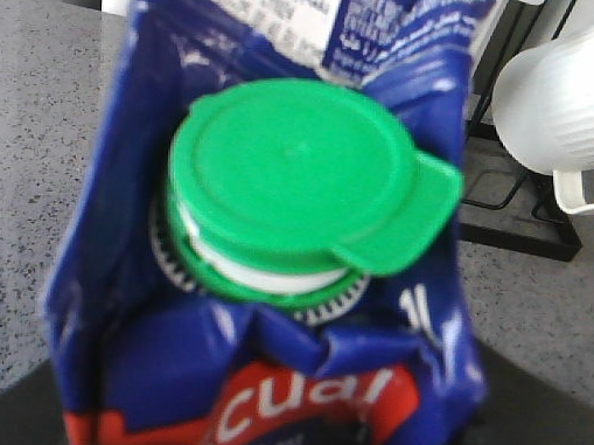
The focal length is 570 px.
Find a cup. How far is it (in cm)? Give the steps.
Pixel: (570, 108)
Opposite edges: (570, 36), (570, 213)
Apparent size = 213 − 36 = 177 px
Physical size ≈ 10.0 cm
Depth = focal length × physical size ÷ apparent size = 570 × 10.0 ÷ 177 = 32.2 cm
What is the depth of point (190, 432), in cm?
6.6
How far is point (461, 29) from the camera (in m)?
0.074
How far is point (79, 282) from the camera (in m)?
0.060
